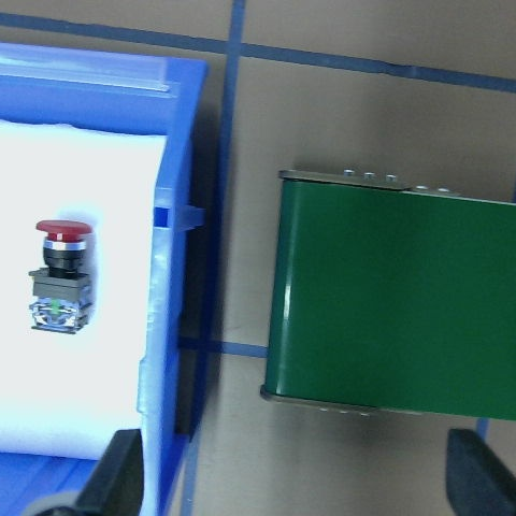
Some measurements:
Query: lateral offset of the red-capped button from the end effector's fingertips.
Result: 15.1 cm to the left.
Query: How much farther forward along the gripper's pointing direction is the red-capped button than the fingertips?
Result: Around 18.8 cm.
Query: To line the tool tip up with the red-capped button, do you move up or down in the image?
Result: Up.
